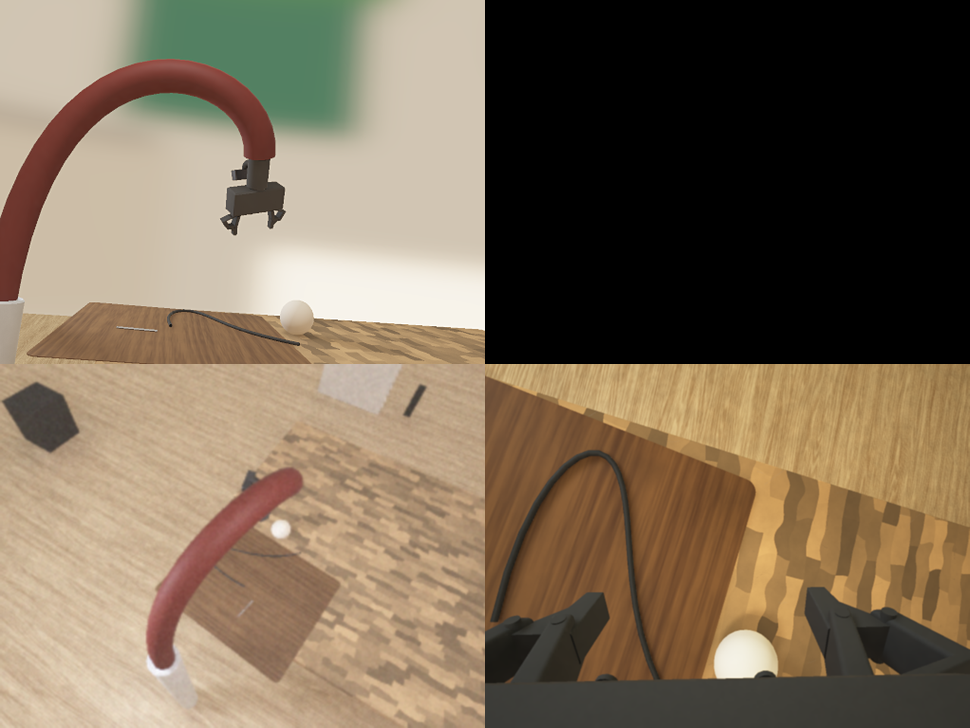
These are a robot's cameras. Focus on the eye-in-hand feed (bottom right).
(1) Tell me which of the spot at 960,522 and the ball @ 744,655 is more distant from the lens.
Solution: Looks like the spot at 960,522.
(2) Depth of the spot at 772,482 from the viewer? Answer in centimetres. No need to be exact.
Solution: Depth: 33 centimetres.
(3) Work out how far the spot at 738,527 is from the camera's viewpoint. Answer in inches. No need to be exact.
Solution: That's 12 inches.
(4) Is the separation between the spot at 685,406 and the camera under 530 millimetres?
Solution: no
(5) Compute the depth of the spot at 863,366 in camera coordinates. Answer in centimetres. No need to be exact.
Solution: 137 centimetres, roughly.
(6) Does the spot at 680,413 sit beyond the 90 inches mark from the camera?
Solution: no
